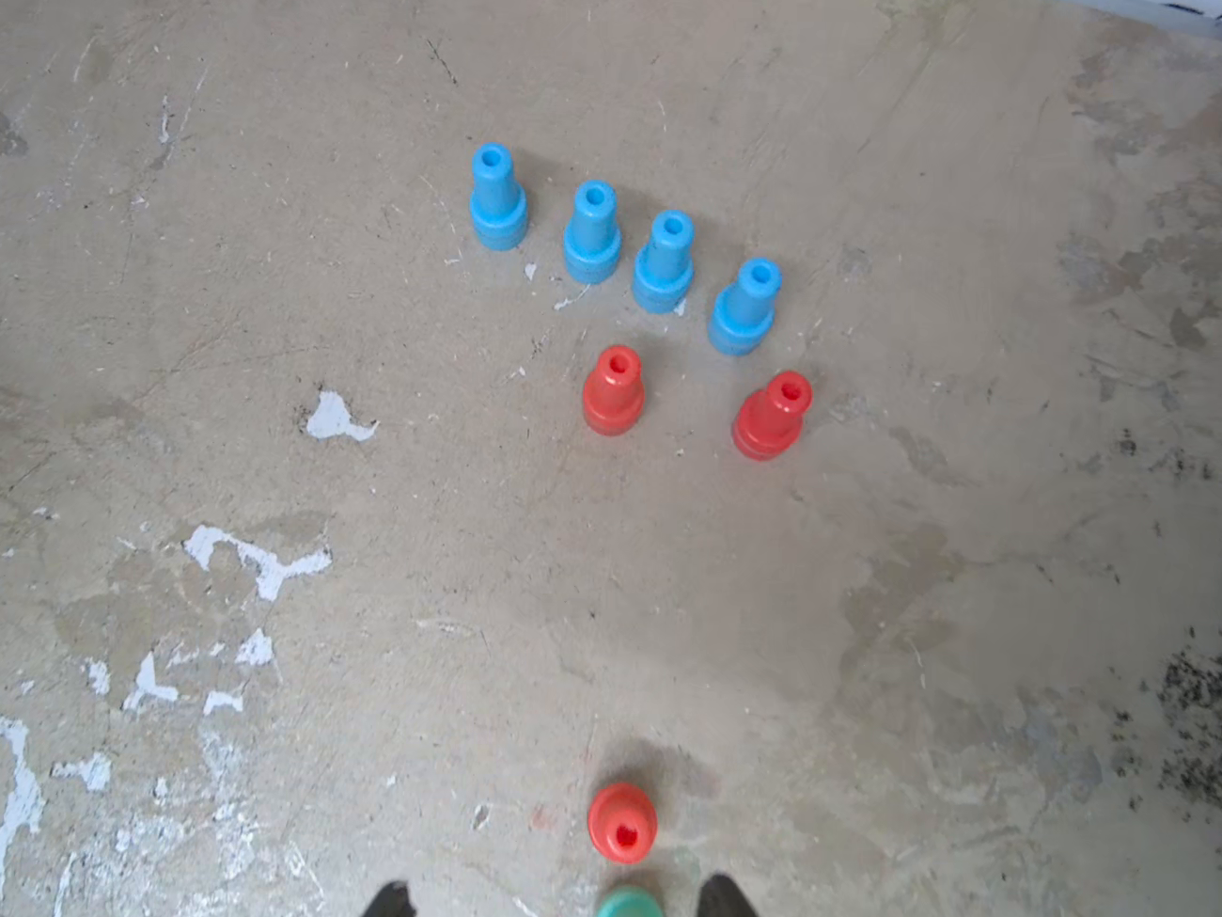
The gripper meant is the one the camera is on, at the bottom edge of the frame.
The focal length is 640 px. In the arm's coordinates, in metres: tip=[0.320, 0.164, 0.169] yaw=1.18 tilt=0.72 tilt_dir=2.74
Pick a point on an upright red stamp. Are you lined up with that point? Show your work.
Upright red stamp: pixel (620, 821)
Where the gripper would land if lowered straight down: (552, 803)
Gap right in the picture ~ 0.024 m
Gap up in the picture ~ -0.002 m
Picture right, in the arm's axes = (cos(yaw), sin(yaw)) = (cos(1.18), sin(1.18)) = (0.381, 0.925)
Picture up, in the arm's axes = (-sin(yaw), cos(yaw)) = (-0.925, 0.381)
Move = gap right * picture right + gap up * picture up = 0.024 * (0.381, 0.925) + (-0.002) * (-0.925, 0.381) = (0.011, 0.021) m
Target = tip + move = (0.320, 0.164) + (0.011, 0.021) = (0.331, 0.185) m
Distance to move = sqrt(0.011**2 + 0.021**2) = 0.024 m
Lined up (within 0.02 m)? 0.024 >= 0.02, so no
